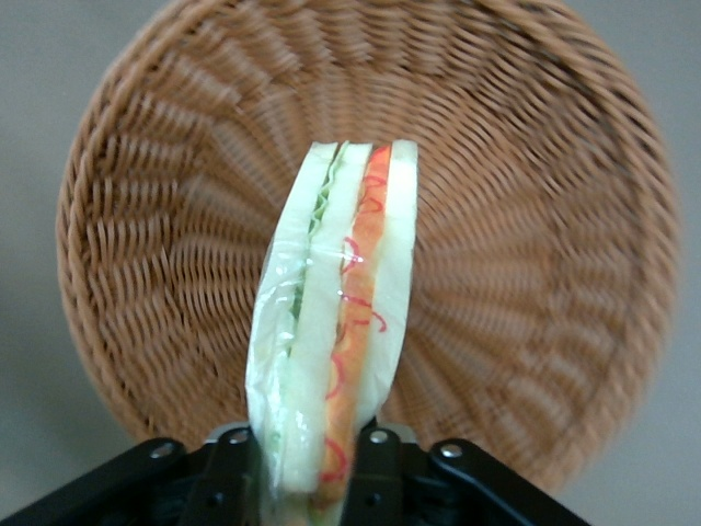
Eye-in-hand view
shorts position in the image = no shorts visible
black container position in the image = not in the image
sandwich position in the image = (334, 351)
